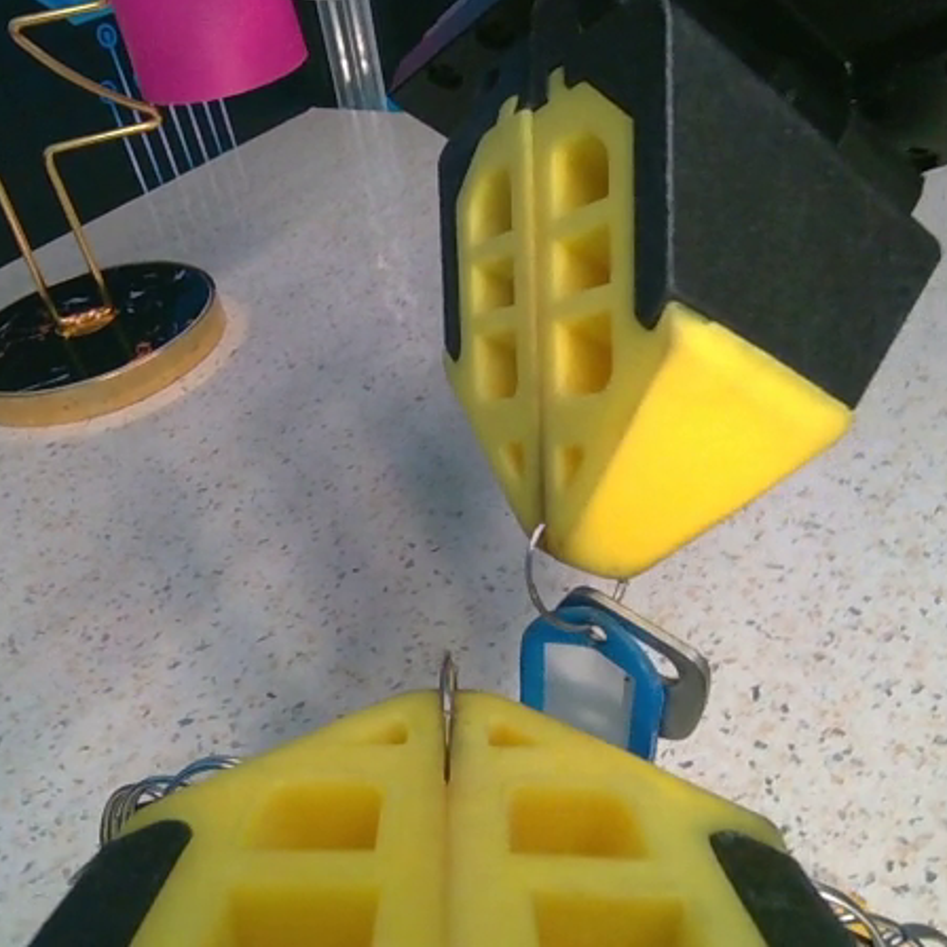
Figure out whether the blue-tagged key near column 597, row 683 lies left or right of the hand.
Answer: Hmm, right.
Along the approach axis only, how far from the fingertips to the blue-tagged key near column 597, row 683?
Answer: The blue-tagged key near column 597, row 683: 2.1 cm.
